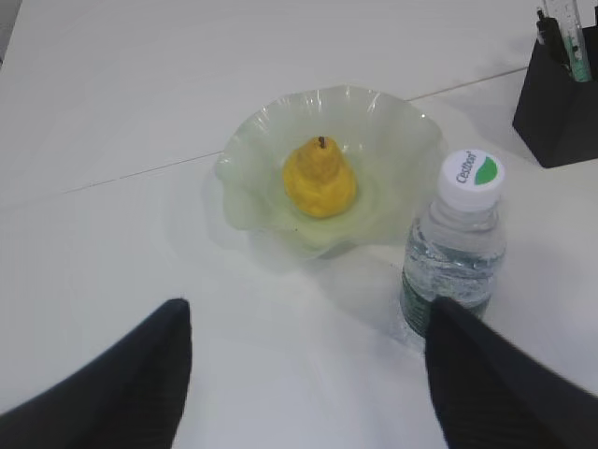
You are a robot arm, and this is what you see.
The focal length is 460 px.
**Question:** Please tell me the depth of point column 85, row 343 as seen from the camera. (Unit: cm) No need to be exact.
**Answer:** approximately 40 centimeters

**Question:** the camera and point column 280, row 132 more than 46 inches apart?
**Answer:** nope

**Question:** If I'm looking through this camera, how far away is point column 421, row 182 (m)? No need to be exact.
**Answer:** approximately 0.44 meters

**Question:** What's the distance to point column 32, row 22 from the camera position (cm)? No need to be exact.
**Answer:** approximately 81 centimeters

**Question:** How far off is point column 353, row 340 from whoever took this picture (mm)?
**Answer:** approximately 374 millimeters

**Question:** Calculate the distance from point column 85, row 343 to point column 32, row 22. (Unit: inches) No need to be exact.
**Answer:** approximately 26 inches

